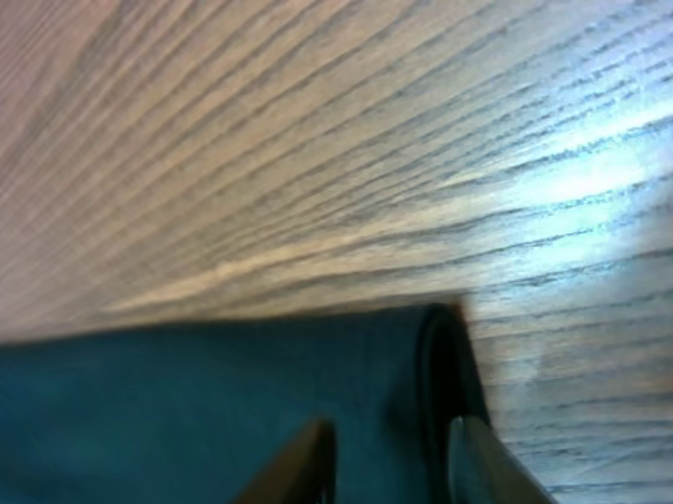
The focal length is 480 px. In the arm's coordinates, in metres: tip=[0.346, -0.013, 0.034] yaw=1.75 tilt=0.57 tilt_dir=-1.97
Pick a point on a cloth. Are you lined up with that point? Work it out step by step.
Cloth: at (107, 430)
Going straight down, the gripper lands at: (460, 376)
Error right in the picture: about -0.168 m
Error up in the picture: about -0.057 m
Picture right, in the arm's axes = (cos(yaw), sin(yaw)) = (cos(1.75), sin(1.75)) = (-0.178, 0.984)
Picture up, in the arm's axes = (-sin(yaw), cos(yaw)) = (-0.984, -0.178)
Move = error right * picture right + error up * picture up = -0.168 * (-0.178, 0.984) + (-0.057) * (-0.984, -0.178) = (0.086, -0.155) m
Target = tip + move = (0.346, -0.013) + (0.086, -0.155) = (0.432, -0.168) m
Length of the move = sqrt(0.086^2 + (-0.155)^2) = 0.177 m
Lined up (within 0.02 m)? 0.177 >= 0.02, so no
